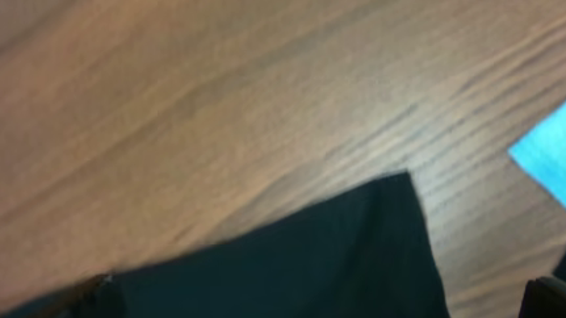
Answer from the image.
**image from the wrist: is it up or down to get on the black cloth at pixel (306, 301)**
Down.

**How far does the hand have to reach forward to get level with the black cloth at pixel (306, 301)? Answer in cm. No need to be exact.**
15 centimeters.

**What left-right shift would put the TCP in line with the black cloth at pixel (306, 301)? Answer in cm. No need to be exact.**
Left 1 centimeter.

